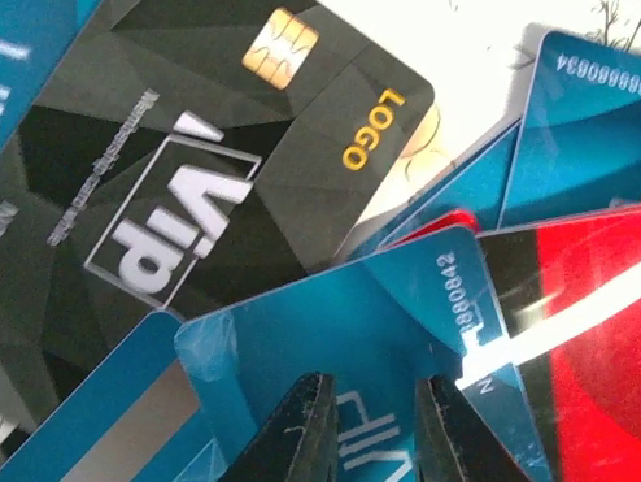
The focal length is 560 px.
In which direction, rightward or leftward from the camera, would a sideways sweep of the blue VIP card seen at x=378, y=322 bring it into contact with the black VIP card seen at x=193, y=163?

Leftward.

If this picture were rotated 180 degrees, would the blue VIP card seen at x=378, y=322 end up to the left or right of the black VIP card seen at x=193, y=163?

Left.

